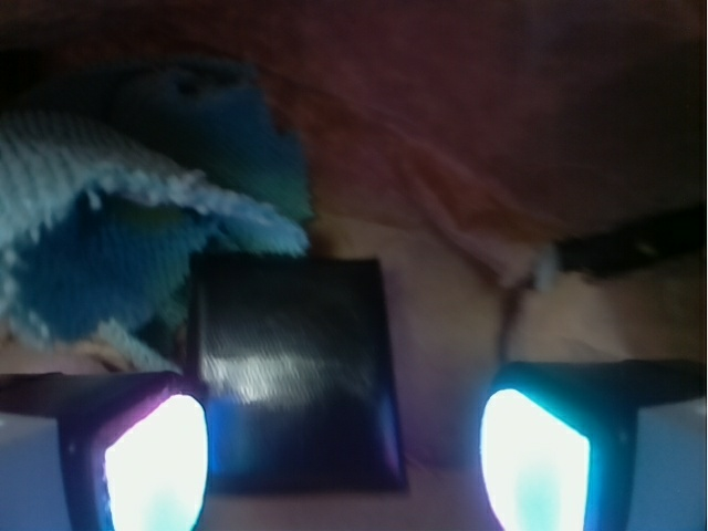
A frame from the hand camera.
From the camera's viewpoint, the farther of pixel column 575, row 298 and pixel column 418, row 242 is pixel column 418, row 242.
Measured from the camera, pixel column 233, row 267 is 8 cm away.
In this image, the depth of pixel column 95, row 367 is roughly 9 cm.
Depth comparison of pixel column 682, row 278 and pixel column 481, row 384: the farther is pixel column 481, row 384.
